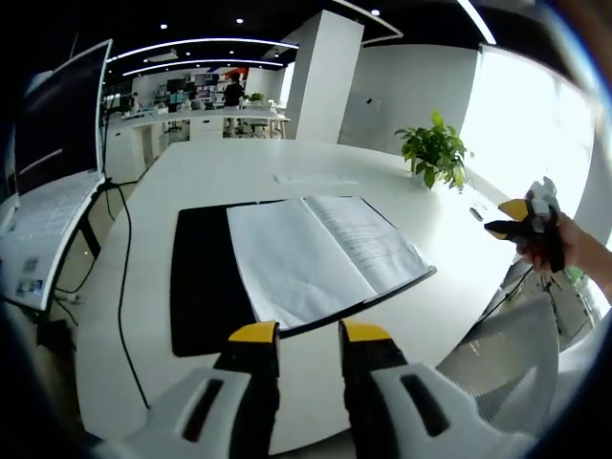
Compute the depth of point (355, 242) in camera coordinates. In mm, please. 384 mm
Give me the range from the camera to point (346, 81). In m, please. 2.426 m
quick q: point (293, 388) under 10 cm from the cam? no
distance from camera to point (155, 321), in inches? 7.4 in
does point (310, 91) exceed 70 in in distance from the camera yes
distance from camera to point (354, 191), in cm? 61.7 cm
